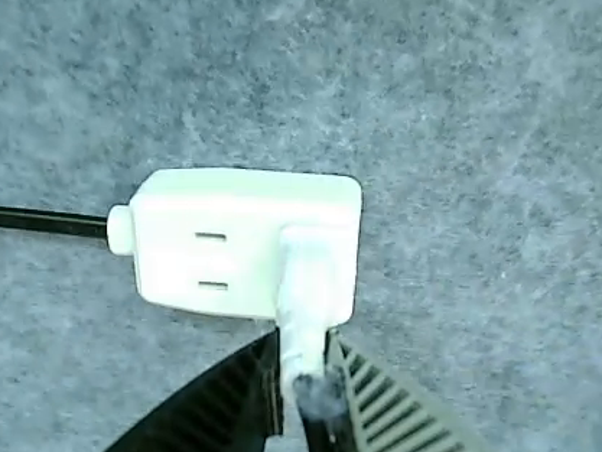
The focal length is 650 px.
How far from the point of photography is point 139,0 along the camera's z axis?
0.12m

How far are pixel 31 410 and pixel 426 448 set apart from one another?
0.14 metres

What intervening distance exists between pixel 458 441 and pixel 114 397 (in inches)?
4.42

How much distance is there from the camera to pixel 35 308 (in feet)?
0.54

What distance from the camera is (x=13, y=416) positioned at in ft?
0.63

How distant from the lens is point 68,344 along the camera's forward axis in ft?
0.56

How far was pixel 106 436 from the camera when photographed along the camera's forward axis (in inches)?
7.41

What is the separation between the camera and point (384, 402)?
0.343 feet

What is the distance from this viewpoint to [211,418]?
4.08 inches

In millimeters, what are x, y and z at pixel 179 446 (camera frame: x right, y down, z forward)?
(-18, 33, 96)

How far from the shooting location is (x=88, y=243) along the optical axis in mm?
149

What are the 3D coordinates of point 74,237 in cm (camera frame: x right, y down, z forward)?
(-5.1, 0.3, 14.9)

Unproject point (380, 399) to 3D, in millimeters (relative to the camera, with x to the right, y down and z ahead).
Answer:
(13, 29, 106)

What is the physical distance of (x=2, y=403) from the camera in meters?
0.19
